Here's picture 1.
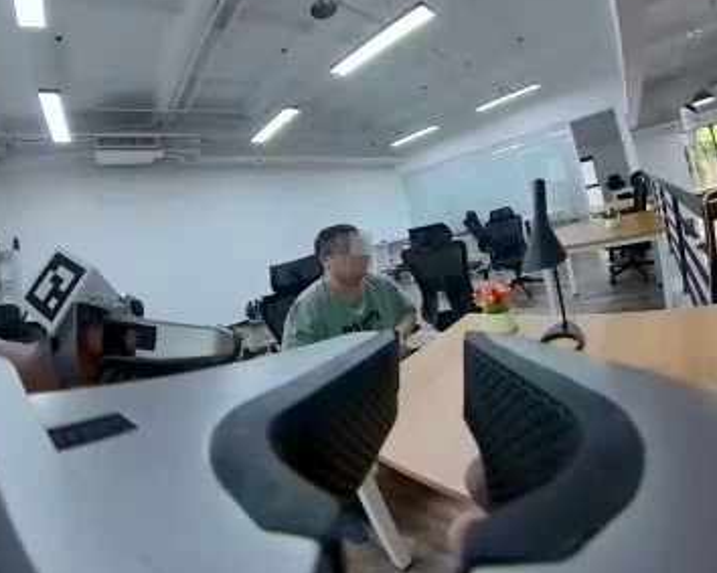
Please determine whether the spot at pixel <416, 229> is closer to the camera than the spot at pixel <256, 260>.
Yep.
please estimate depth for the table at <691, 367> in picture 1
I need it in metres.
The camera is 0.47 m from the table at <691, 367> in picture 1.
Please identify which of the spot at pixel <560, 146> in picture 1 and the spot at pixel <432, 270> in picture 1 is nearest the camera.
Should be the spot at pixel <432, 270> in picture 1.
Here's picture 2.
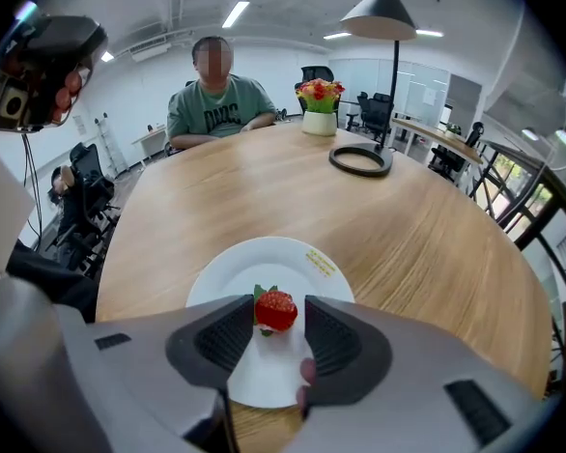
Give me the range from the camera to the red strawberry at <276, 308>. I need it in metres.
The camera is 0.10 m from the red strawberry at <276, 308>.
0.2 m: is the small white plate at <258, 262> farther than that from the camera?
Nope.
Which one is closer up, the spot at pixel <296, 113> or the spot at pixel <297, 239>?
The spot at pixel <297, 239> is closer to the camera.
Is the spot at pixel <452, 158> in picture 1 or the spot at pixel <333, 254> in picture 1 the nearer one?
The nearer one is the spot at pixel <333, 254> in picture 1.
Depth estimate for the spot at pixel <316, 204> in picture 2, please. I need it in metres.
I'd say 0.22 m.
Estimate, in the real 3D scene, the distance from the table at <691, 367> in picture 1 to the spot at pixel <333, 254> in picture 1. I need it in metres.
About 1.21 m, straight-line.
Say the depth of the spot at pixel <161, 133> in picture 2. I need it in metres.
I'd say 2.78 m.
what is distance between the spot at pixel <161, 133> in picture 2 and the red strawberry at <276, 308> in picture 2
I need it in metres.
About 4.89 m, straight-line.
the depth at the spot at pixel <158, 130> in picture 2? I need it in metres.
The camera is 2.61 m from the spot at pixel <158, 130> in picture 2.
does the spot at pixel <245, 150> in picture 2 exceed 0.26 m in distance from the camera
Yep.
